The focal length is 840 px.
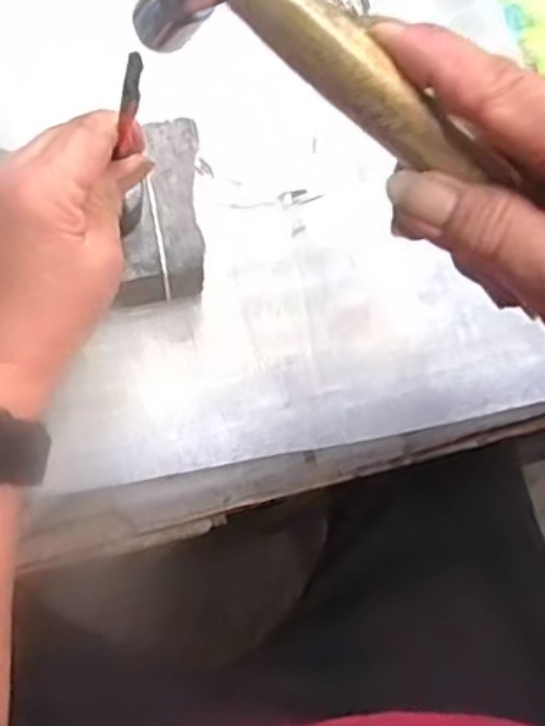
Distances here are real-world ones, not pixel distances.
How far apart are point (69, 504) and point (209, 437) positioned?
0.071 metres

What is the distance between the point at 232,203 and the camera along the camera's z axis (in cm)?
44.4

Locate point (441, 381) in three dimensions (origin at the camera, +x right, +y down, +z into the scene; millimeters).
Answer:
(78, 8, 424)

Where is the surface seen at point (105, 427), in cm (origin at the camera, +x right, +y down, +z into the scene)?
(-7.9, 3.0, 38.5)

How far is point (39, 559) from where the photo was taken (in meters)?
0.384

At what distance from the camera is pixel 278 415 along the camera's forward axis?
0.401 m

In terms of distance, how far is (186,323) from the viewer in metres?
0.412

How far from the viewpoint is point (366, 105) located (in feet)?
0.783

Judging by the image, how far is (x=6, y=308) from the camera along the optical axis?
295mm

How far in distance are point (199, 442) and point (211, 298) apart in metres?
0.075

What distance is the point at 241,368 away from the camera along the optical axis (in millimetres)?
409

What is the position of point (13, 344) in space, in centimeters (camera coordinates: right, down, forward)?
(-9.6, -0.7, 29.8)

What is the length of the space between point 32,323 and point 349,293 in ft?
0.611

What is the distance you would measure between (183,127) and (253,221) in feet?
0.206

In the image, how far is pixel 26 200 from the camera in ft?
0.943

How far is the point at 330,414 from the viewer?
406 mm
